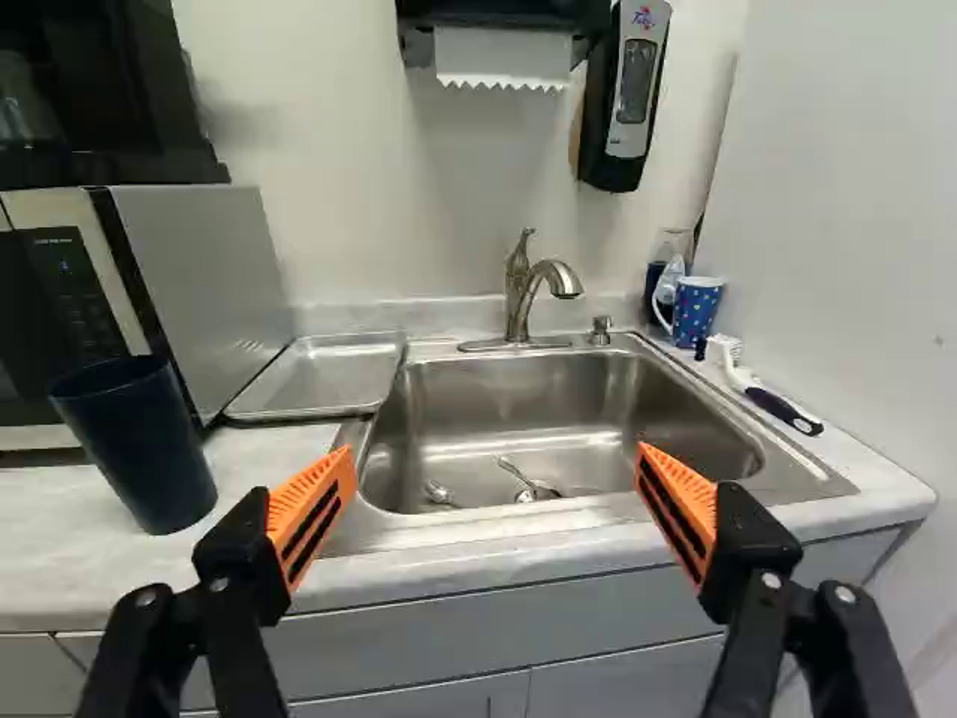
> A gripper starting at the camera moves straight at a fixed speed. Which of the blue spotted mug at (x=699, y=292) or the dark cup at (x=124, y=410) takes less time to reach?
the dark cup
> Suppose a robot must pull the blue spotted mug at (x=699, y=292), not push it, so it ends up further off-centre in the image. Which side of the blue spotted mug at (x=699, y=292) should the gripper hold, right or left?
right
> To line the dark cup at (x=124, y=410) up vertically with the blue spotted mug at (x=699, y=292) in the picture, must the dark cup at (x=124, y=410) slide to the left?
no
